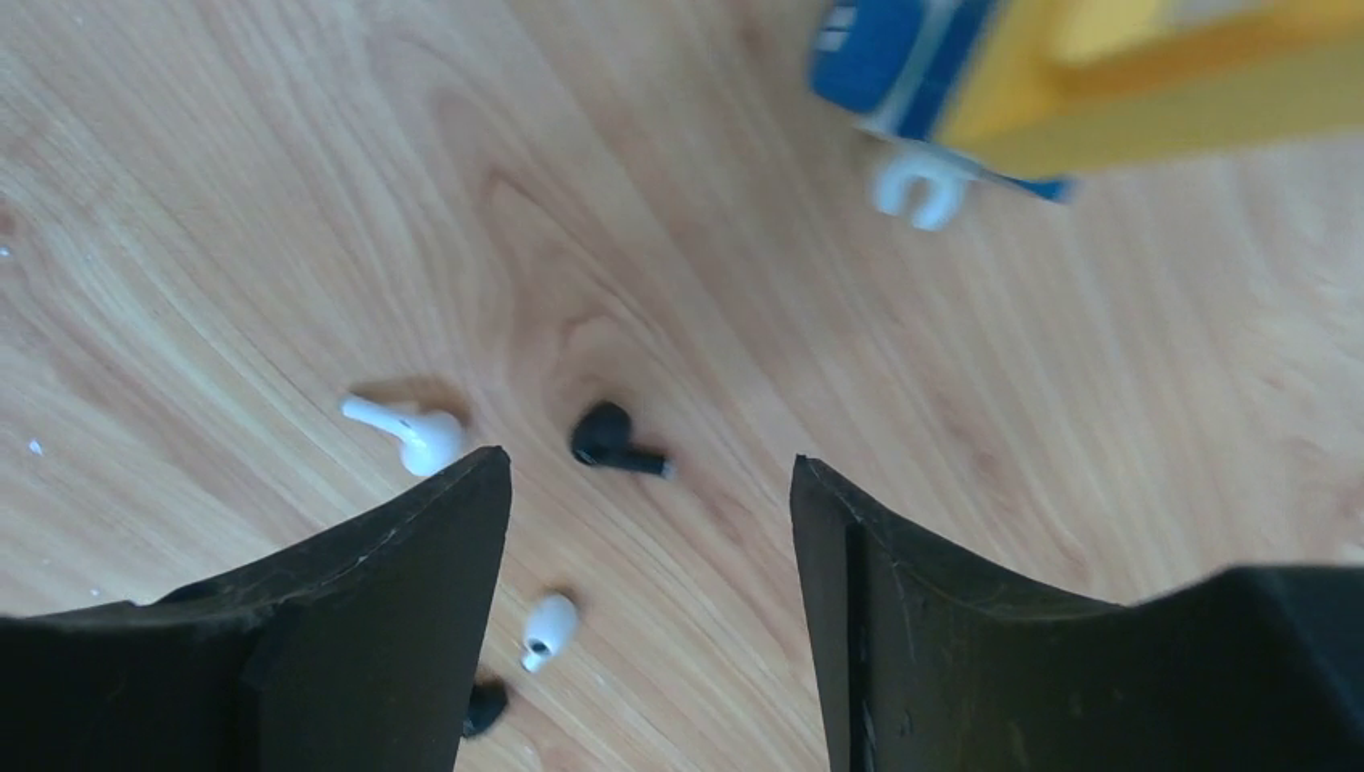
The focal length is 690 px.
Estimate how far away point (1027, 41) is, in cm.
10.7
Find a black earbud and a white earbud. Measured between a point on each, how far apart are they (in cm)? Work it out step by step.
Black earbud: pixel (599, 443), depth ~ 18.5 cm
White earbud: pixel (552, 623), depth ~ 20.5 cm
Gap across the image ~ 5.8 cm
Depth gap = 20.5 - 18.5 = 2.0 cm
Total distance = sqrt(gap across the image**2 + depth gap**2) = sqrt(5.8**2 + 2.0**2) = 6.1 cm
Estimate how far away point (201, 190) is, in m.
0.16
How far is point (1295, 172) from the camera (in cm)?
18.8
